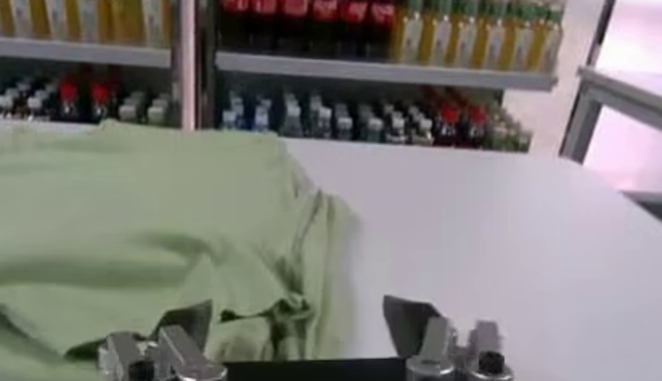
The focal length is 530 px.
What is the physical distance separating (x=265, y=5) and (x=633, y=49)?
148.4 centimetres

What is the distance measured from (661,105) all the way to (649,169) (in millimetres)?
1592

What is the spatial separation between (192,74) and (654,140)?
2.00m

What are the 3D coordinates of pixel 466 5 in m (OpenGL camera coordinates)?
(0.329, 0.447, -1.323)

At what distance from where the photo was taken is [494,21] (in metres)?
1.34

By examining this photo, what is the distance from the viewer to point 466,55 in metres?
1.36

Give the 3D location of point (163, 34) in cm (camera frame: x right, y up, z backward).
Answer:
(-39.7, 36.6, -125.8)

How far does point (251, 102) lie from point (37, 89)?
566mm

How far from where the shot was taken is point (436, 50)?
135.1cm

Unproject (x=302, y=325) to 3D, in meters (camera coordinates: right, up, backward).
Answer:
(-0.016, -0.076, -0.291)

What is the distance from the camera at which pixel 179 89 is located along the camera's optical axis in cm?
121.9

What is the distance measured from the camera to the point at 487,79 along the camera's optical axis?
4.483 ft

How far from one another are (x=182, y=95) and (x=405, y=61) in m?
0.56

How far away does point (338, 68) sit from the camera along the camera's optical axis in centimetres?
131.0

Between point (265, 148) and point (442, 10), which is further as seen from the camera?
point (442, 10)

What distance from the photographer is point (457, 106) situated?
1.51 m

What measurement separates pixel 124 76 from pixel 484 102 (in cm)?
107.5

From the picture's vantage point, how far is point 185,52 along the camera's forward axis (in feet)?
3.85

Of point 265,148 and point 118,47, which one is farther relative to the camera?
point 118,47

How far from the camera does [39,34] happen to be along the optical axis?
1.23 m
